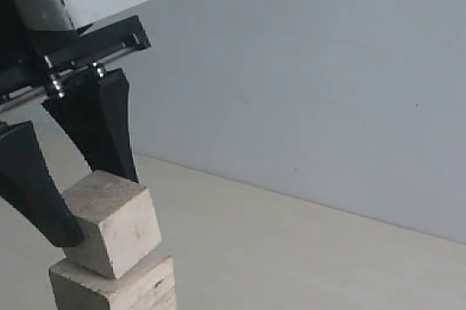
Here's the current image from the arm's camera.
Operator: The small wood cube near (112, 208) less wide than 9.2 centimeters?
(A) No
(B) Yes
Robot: B
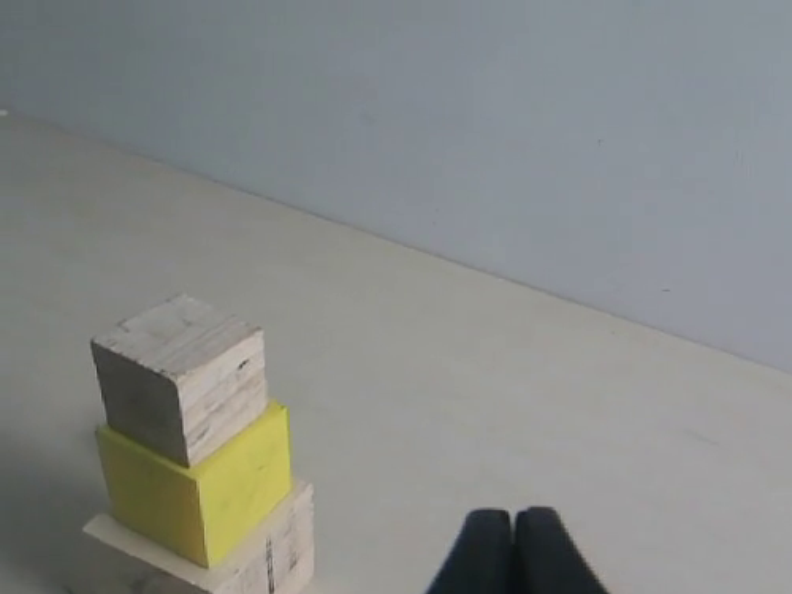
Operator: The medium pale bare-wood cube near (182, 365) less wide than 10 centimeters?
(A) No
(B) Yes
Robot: B
